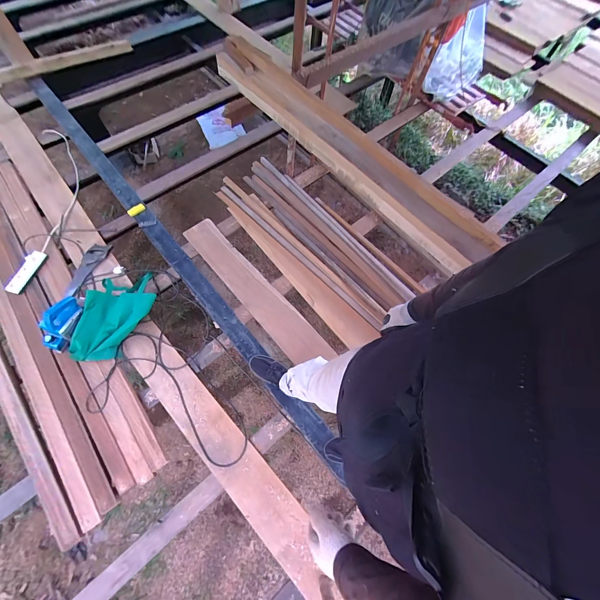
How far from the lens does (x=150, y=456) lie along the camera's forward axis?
125.2 centimetres

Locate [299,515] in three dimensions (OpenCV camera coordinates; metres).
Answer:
(-0.004, 0.923, 1.205)

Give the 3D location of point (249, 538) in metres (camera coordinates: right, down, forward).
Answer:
(-0.338, 1.582, 1.869)

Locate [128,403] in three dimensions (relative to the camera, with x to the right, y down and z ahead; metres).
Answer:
(-0.822, 0.496, 1.355)

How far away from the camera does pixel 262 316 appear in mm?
1461

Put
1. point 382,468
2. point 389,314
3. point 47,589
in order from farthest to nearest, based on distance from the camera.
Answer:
1. point 47,589
2. point 389,314
3. point 382,468

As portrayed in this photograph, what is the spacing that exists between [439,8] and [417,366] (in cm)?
248.5

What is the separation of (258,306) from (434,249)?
907 millimetres

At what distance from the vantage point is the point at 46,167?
202.2 cm

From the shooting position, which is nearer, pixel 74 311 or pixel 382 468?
pixel 382 468

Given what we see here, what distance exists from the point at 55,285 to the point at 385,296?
1.835 m

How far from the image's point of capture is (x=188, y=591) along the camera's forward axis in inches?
69.09

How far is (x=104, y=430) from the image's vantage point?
1316mm

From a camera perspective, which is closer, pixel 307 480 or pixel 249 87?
pixel 249 87

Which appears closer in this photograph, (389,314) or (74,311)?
(389,314)

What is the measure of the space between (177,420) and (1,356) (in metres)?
1.041

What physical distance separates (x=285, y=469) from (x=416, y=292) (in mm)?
1533

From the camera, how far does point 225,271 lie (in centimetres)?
156.4

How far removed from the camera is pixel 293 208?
5.827 feet

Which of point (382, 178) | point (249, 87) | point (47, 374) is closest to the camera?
point (382, 178)

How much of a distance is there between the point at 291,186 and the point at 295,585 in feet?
6.575

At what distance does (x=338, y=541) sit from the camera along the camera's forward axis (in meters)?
0.476

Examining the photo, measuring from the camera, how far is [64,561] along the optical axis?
1799 millimetres
